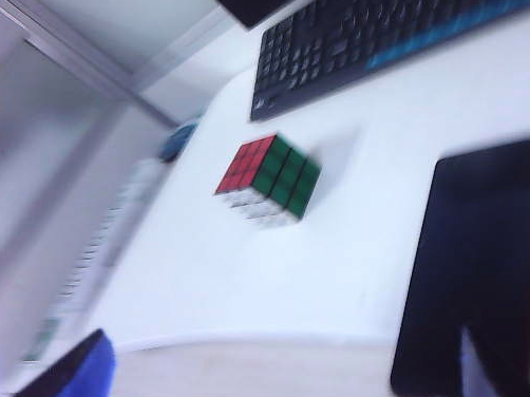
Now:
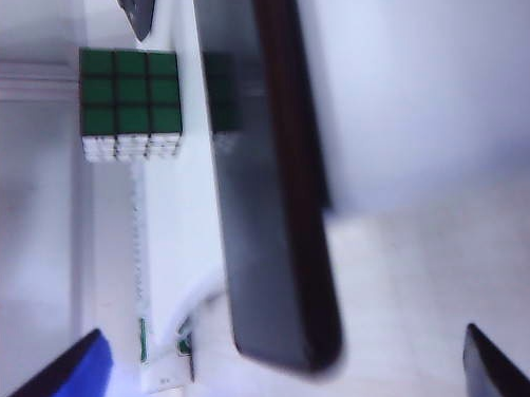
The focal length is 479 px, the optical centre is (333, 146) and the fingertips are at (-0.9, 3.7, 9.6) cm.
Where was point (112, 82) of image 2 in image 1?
[282, 164]
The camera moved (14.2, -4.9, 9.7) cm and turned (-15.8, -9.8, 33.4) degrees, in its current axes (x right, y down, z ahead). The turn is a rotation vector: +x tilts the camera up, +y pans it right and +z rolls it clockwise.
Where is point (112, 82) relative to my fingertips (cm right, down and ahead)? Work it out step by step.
In image 1: (282, 164)
Lens distortion: small
Without the rotation = (282, 164) rotated by (15.8, 9.8, -33.4) degrees = (340, 39)
Disparity in x = 340 - 112 = 228 px
Pixels from centre = 340 - 333 = 7 px
Depth = (focal length * move right - pixels from centre * move ahead) / disparity = (479 * 14.2 - 7 * 9.7) / 228 = (6801.8 - 67.9) / 228 = 6733.9 / 228 = 29.5 cm
Right of the camera = (x - centre x) * depth / focal length = (112 - 333) * 29.5 / 479 = -13.6 cm
Down from the camera = (y - centre y) * depth / focal length = (82 - 146) * 29.5 / 479 = -3.9 cm
From the fingertips = (right, down, depth) - fingertips = (-13.6, -3.9, 29.5) - (-0.9, 3.7, 9.6) = (-12.7, -7.6, 19.9) cm
Between the fingers? no
